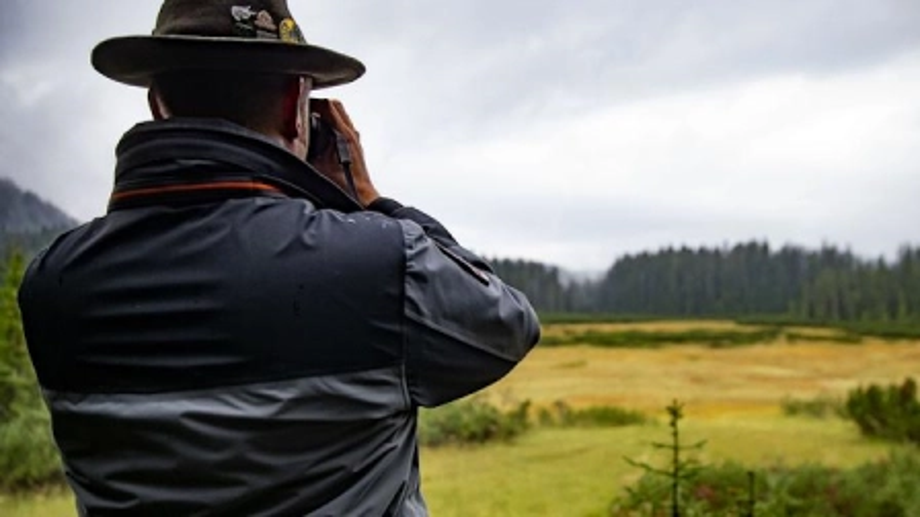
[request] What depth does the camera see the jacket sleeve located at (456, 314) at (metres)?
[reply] 1.84 m
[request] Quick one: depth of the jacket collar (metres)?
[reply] 1.81 m
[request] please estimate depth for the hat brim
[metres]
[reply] 1.85 m
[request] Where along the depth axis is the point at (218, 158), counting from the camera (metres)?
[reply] 1.81 m
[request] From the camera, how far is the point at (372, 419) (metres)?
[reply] 1.83 m
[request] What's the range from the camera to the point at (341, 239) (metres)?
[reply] 1.81 m
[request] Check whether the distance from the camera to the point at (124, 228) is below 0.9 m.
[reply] No
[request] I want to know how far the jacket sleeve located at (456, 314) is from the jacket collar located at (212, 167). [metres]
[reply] 0.31 m
